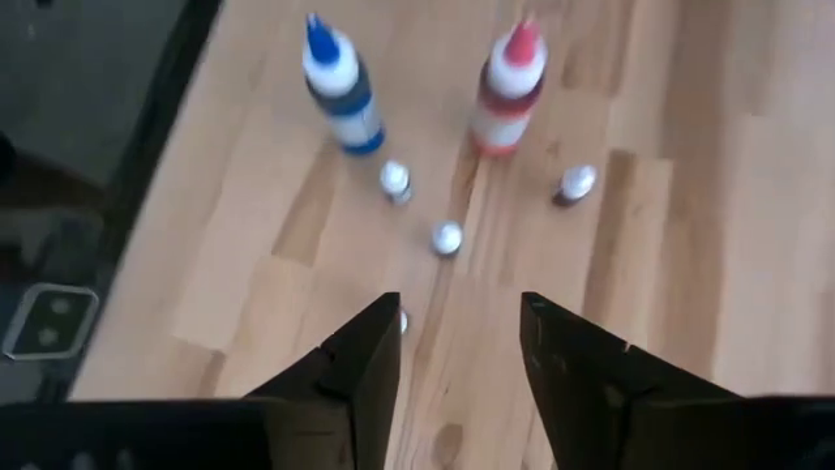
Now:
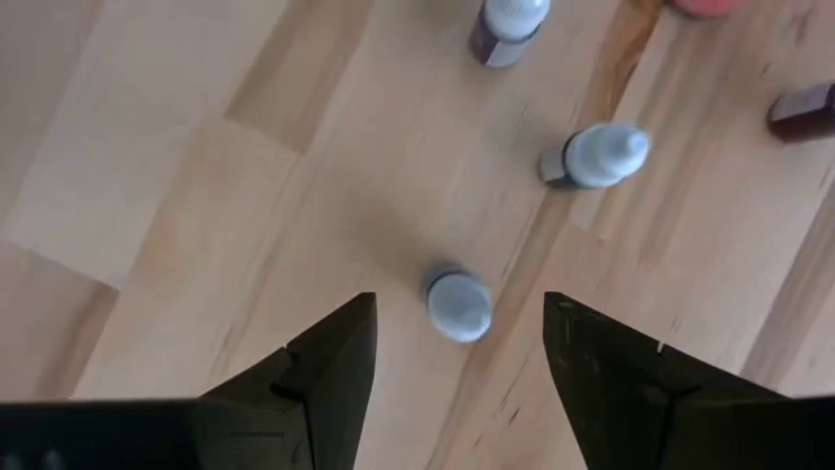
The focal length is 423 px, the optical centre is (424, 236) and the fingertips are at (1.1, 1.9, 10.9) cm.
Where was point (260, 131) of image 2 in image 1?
[289, 259]
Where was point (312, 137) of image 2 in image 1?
[314, 258]
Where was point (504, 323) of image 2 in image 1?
[430, 336]
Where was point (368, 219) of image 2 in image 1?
[347, 293]
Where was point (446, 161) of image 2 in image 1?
[383, 255]
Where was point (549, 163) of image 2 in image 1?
[435, 245]
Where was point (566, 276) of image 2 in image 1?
[460, 303]
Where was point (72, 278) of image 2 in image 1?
[202, 351]
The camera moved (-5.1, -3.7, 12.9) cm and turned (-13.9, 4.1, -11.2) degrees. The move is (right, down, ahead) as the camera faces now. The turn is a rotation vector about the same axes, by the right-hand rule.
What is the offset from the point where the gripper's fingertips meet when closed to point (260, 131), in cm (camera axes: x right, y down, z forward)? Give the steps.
In image 1: (289, 259)
Lens distortion: small
Corrected for the turn = (289, 259) rotated by (13.9, -4.1, 11.2) degrees = (259, 124)
Shift in y = 124 - 131 = -7 px, too small to triangulate
Depth by eye ≈ 14.5 cm
Right of the camera = (x - centre x) * depth / focal length = (260 - 424) * 14.5 / 423 = -5.6 cm
Down from the camera = (y - centre y) * depth / focal length = (131 - 236) * 14.5 / 423 = -3.6 cm
Offset = (right, down, depth) - fingertips = (-5.6, -3.6, 14.5) - (1.1, 1.9, 10.9) = (-6.7, -5.5, 3.6) cm
If I closed now, would that point be between the fingertips? no
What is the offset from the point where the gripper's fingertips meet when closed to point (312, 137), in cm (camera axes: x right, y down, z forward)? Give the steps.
In image 1: (314, 258)
Lens distortion: small
Corrected for the turn = (314, 258) rotated by (13.9, -4.1, 11.2) degrees = (286, 128)
Shift in x = 286 - 312 = -26 px
Pixels from centre = 286 - 424 = -138 px
Depth = (focal length * move right - pixels from centre * move ahead) / shift = (423 * (-5.1) - (-138) * 12.9) / (-26) = (-2157.3 - (-1780.2)) / (-26) = -377.1 / (-26) = 14.5 cm
Right of the camera = (x - centre x) * depth / focal length = (312 - 424) * 14.5 / 423 = -3.8 cm
Down from the camera = (y - centre y) * depth / focal length = (137 - 236) * 14.5 / 423 = -3.4 cm
Offset = (right, down, depth) - fingertips = (-3.8, -3.4, 14.5) - (1.1, 1.9, 10.9) = (-4.9, -5.3, 3.6) cm
If I closed now, would that point be between the fingertips? no
